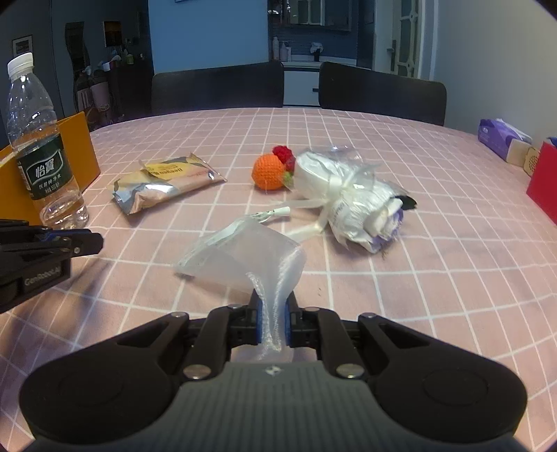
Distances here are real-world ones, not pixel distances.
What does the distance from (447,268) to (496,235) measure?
12.3 cm

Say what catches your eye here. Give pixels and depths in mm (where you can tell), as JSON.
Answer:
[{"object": "white mesh drawstring pouch", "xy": [244, 256]}, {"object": "water bottle", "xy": [42, 153]}, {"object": "foil snack packet", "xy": [167, 183], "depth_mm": 275}]

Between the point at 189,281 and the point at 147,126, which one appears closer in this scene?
the point at 189,281

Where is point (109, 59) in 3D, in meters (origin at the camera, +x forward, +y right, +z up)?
(2.151, -2.060, 2.162)

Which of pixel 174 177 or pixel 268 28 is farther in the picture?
pixel 268 28

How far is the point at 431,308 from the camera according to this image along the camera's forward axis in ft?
0.569

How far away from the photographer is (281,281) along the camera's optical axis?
0.436ft

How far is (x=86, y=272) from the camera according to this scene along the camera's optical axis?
0.204 meters

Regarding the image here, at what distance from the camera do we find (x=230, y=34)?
56.99 inches

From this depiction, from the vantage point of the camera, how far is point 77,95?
6.213 feet

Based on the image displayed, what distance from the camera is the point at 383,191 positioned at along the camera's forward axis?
0.668 feet

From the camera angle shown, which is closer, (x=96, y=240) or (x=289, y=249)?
(x=289, y=249)

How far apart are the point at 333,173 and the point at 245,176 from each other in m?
0.137

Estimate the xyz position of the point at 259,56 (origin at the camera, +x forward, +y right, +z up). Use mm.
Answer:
(1568, -127, 1305)

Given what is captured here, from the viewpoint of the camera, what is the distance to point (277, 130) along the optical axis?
479 millimetres

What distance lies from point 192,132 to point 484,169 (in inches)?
23.83

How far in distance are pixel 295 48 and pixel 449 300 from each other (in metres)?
2.503

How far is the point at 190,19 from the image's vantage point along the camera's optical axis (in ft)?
4.422
